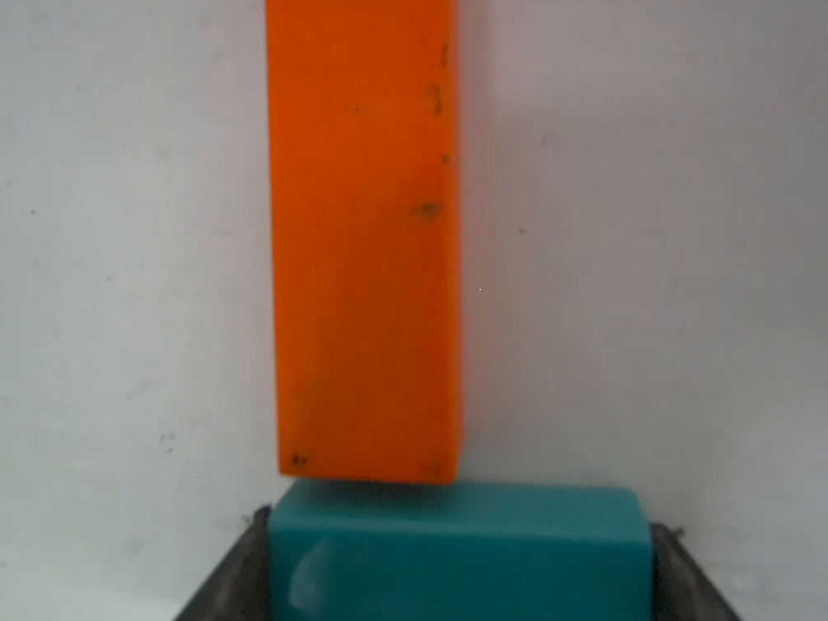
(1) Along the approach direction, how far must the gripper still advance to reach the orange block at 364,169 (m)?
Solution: approximately 0.015 m
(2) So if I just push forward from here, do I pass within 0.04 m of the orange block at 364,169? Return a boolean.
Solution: false
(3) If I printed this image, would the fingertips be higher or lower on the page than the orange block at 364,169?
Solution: lower
